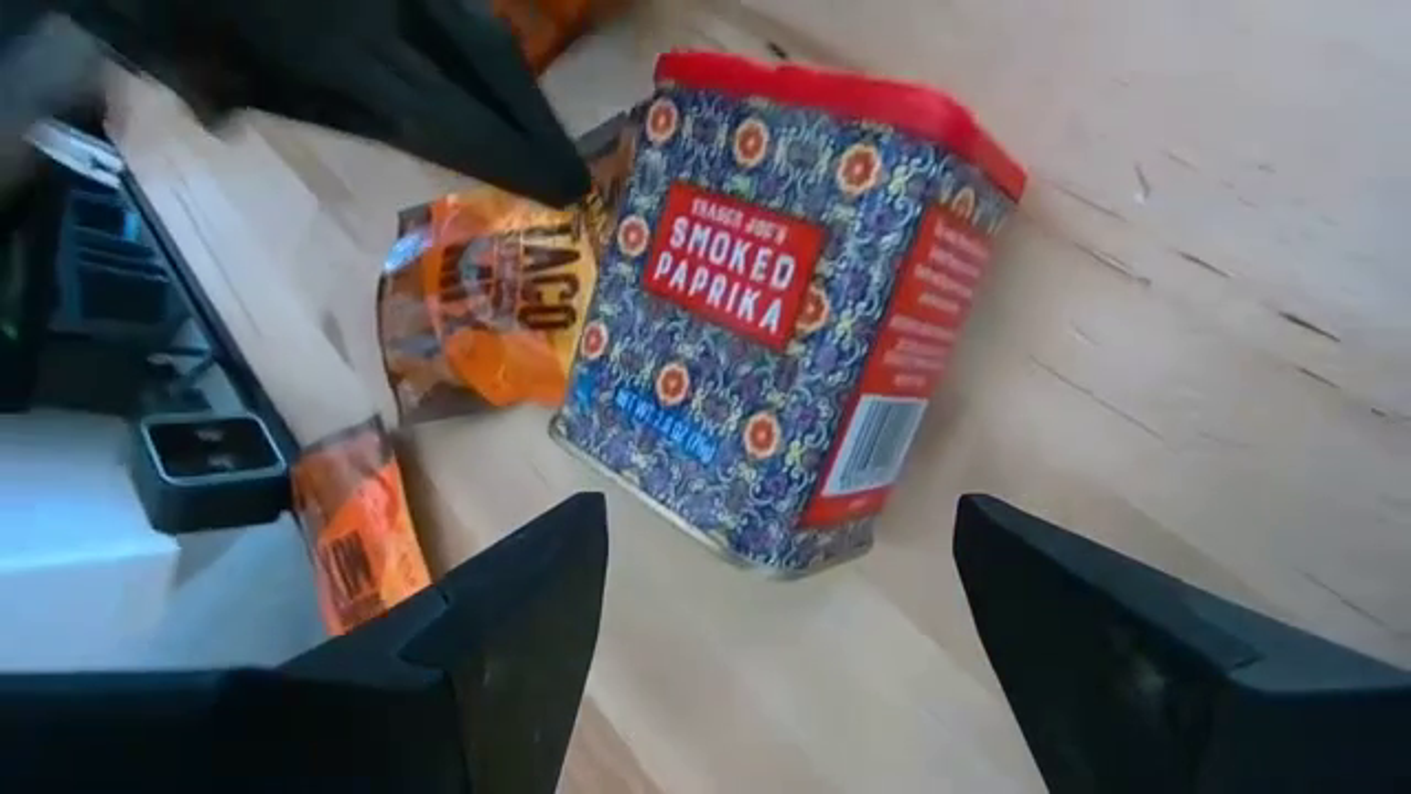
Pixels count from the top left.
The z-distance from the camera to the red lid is 109 millimetres.
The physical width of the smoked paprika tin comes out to 71 millimetres.
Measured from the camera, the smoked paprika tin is 116 millimetres away.
